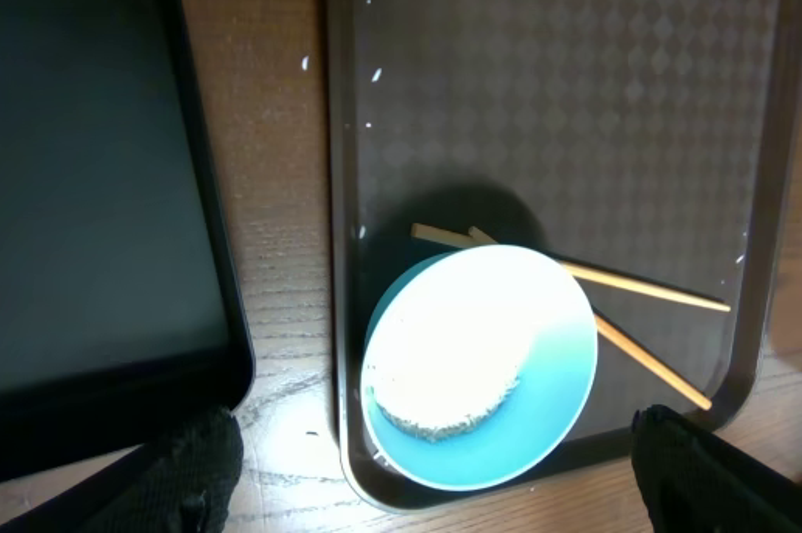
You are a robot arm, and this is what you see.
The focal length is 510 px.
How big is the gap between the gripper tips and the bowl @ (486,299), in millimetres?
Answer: The bowl @ (486,299) sits 180 millimetres from the gripper's fingertips.
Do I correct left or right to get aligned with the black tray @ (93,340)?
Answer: The black tray @ (93,340) is positioned to the gripper's left.
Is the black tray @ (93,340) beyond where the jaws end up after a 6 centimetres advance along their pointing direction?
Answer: yep
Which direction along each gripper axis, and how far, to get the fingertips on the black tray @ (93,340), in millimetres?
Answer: The TCP reaches the black tray @ (93,340) after a tool-frame translation of 147 millimetres to the left, 56 millimetres down and 106 millimetres forward.
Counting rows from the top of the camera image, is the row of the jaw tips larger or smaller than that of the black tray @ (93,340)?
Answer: The row number is larger for the jaw tips.
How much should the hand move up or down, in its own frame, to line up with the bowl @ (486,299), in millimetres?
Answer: In the gripper frame, the vertical correction needed to align with the bowl @ (486,299) is 69 millimetres down.
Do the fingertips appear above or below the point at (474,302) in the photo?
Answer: In the photo, the fingertips are below the point at (474,302).
